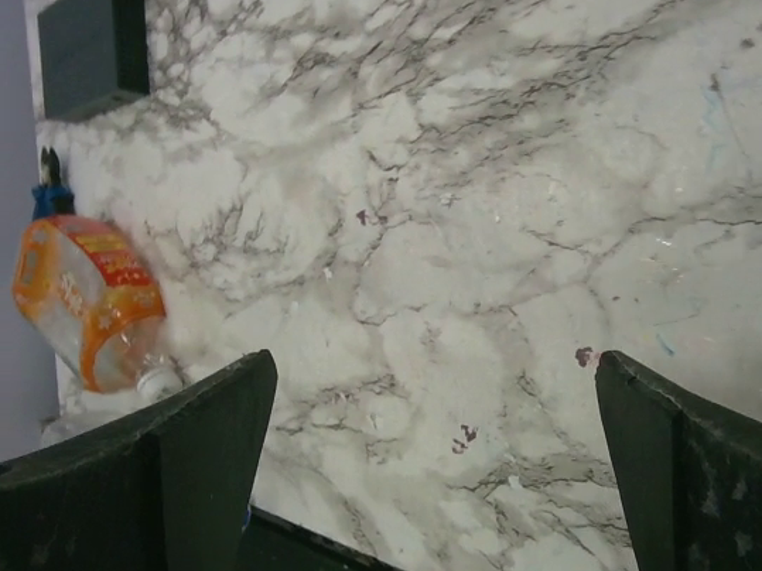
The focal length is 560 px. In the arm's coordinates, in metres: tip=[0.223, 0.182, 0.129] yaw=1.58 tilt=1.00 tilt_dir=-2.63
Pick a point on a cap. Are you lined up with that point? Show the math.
Cap: at (160, 382)
Where the gripper would land if lowered vertically: (604, 327)
Error right in the picture ≈ -0.365 m
Error up in the picture ≈ -0.061 m
Picture right, in the arm's axes = (cos(yaw), sin(yaw)) = (cos(1.58), sin(1.58)) = (-0.009, 1.000)
Picture up, in the arm's axes = (-sin(yaw), cos(yaw)) = (-1.000, -0.009)
Move = error right * picture right + error up * picture up = -0.365 * (-0.009, 1.000) + (-0.061) * (-1.000, -0.009) = (0.064, -0.364) m
New position = tip + move = (0.223, 0.182) + (0.064, -0.364) = (0.287, -0.182) m
Distance to move = sqrt(0.064^2 + (-0.364)^2) = 0.370 m
Lined up (within 0.02 m)? 0.370 >= 0.02, so no
